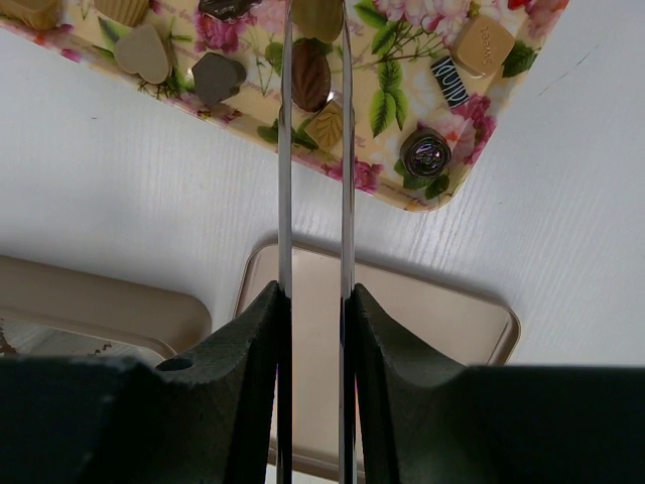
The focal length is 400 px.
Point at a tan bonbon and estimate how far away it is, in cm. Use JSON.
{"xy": [139, 52], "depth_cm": 20.6}
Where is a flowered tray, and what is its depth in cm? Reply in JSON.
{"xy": [399, 35], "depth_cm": 20.7}
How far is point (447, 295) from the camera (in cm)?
26.1
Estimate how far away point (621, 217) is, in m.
0.238
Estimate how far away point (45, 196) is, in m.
0.252
